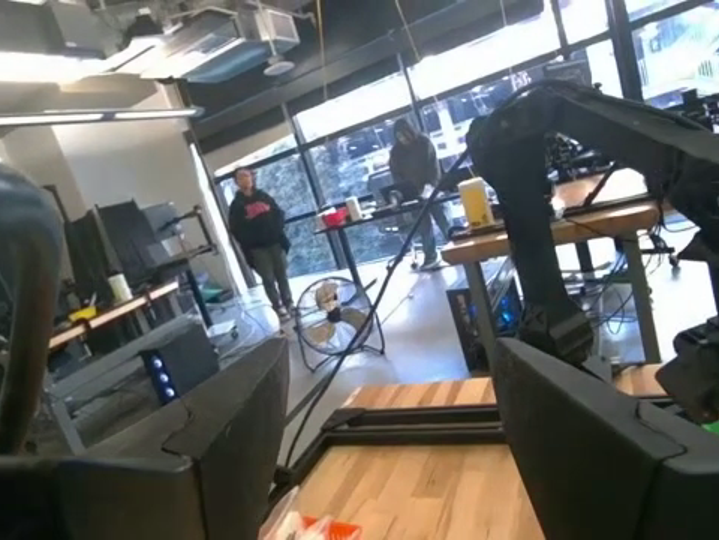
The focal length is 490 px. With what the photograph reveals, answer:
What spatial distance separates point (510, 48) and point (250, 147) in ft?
9.224

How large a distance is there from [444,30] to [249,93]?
7.048 feet

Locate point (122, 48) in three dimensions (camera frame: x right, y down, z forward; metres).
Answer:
(-1.794, -1.669, 3.635)

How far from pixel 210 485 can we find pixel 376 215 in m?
4.621

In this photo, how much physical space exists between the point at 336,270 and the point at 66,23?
3.110 metres

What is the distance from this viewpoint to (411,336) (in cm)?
344.3

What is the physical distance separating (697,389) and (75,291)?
12.567ft

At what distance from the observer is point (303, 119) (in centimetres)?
504.4

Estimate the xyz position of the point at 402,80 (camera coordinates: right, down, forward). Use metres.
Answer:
(0.398, -1.772, 4.551)

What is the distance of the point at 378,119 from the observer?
4.739 metres

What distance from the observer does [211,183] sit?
5627 millimetres

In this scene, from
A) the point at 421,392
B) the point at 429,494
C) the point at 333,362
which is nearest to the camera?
the point at 429,494

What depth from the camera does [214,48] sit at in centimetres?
434.4

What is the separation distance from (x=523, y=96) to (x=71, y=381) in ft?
11.104

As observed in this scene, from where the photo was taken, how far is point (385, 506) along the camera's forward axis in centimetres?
61.5

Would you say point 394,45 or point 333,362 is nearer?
point 333,362

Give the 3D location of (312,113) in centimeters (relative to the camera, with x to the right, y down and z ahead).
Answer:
(-48.5, -160.4, 498.4)

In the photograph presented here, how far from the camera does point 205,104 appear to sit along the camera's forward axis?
5.426 metres

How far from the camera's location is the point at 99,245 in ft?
12.235

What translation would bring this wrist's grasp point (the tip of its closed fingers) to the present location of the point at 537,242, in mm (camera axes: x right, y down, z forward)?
(196, -52, 454)

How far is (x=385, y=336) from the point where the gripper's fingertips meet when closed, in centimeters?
354.0

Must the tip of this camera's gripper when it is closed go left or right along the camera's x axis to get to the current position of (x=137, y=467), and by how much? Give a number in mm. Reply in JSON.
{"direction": "left", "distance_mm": 30}

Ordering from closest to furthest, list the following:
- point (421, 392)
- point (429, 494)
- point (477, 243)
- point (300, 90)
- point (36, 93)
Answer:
point (429, 494)
point (421, 392)
point (477, 243)
point (36, 93)
point (300, 90)

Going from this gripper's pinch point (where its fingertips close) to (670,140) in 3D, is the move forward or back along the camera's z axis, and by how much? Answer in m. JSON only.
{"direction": "forward", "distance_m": 0.284}

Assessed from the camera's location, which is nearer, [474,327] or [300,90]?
[474,327]

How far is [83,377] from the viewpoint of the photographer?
122.98 inches
